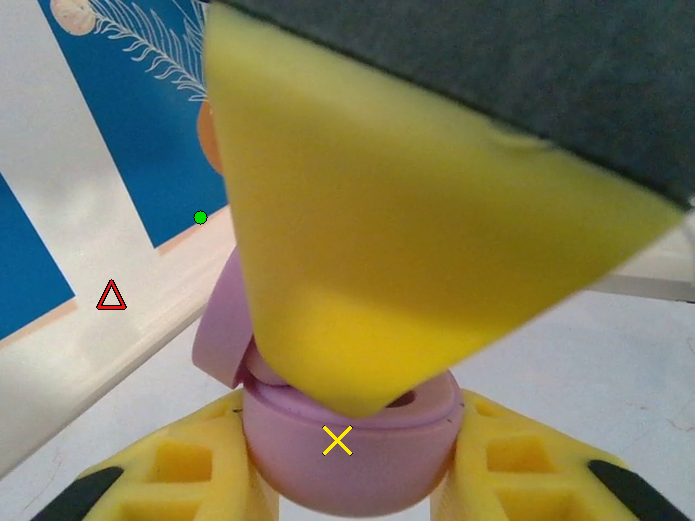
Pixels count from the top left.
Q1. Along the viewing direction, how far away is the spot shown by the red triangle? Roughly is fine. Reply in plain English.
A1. From where the picture was taken, the spot shown by the red triangle is about 23 in away.

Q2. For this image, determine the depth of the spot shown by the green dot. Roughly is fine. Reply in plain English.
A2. The camera depth at the spot shown by the green dot is 28 in.

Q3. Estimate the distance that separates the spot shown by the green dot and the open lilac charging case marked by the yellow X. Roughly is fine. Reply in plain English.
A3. Taking depth into account, the spot shown by the green dot and the open lilac charging case marked by the yellow X are 27 in apart.

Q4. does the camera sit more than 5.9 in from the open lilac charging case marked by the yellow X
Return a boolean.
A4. false

